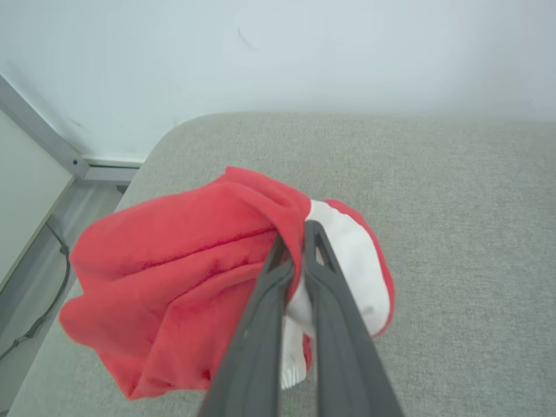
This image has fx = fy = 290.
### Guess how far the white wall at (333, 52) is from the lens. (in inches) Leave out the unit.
15.3

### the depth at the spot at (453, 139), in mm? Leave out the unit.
266

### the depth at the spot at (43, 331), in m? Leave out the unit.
0.600

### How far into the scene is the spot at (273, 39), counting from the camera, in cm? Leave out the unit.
39.4

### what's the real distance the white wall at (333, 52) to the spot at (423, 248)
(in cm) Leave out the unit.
31.6

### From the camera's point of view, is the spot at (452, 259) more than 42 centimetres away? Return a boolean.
False

